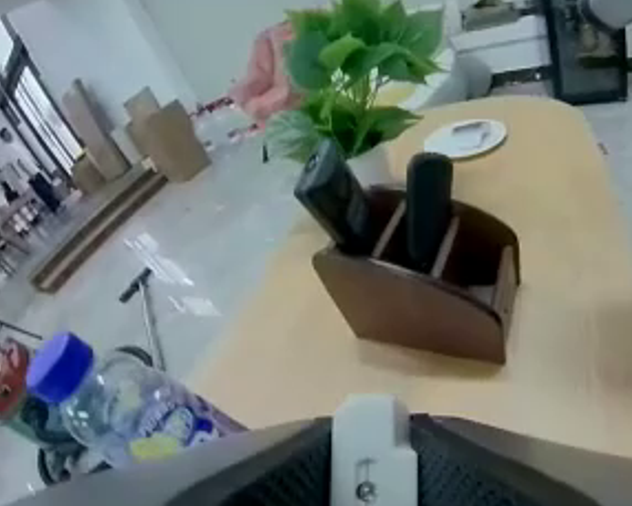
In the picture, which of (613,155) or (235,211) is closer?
(613,155)

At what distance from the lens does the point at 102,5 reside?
260.8 centimetres

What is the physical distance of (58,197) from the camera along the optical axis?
212.30 inches

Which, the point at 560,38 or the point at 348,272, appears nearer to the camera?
the point at 348,272

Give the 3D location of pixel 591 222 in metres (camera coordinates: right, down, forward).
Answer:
(0.312, -0.037, 0.306)

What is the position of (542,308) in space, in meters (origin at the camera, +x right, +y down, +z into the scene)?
(0.210, 0.052, 0.268)

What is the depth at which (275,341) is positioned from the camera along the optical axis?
0.40 meters

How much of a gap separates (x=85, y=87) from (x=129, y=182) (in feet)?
4.56

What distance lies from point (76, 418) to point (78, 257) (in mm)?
3287

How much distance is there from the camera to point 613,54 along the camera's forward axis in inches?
42.84

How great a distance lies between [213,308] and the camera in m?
1.36

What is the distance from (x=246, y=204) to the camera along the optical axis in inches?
80.28

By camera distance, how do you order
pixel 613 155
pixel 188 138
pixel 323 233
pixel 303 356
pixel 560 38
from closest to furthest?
1. pixel 303 356
2. pixel 323 233
3. pixel 613 155
4. pixel 560 38
5. pixel 188 138

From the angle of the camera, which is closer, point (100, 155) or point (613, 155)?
point (613, 155)

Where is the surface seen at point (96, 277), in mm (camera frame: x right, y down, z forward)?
(-1653, 175, 2348)

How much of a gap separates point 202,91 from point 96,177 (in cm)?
225.4

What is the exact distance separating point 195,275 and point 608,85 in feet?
7.51

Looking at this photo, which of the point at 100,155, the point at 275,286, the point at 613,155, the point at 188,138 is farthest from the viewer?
the point at 100,155

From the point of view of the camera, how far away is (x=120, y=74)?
10.341ft

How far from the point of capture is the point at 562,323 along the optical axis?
0.25 meters

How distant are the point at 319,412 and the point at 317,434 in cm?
22.8

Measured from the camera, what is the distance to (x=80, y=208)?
3.82 meters

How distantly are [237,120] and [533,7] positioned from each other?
234.7 cm
